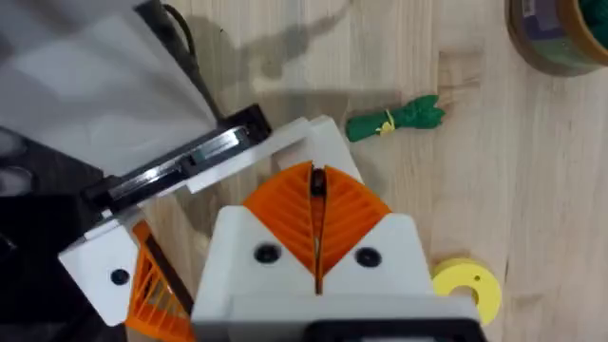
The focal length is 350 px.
The tape roll seen at (x=443, y=277) sits 387 millimeters from the camera.
Seen from the camera, the vegetable seen at (x=394, y=120) lies at a depth of 352 millimeters.
From the viewpoint of this photo, the spot at (x=442, y=19) is 355 millimeters away.
Between the spot at (x=554, y=44) and the spot at (x=271, y=190), the one that lies farther from the camera is the spot at (x=554, y=44).
The estimated depth of the spot at (x=585, y=73) from the camera is 369 millimeters.
The camera sees the spot at (x=243, y=315) at a depth of 100 millimeters.
The actual distance between the tape roll seen at (x=443, y=277) and the spot at (x=585, y=73) is close to 266 millimeters.
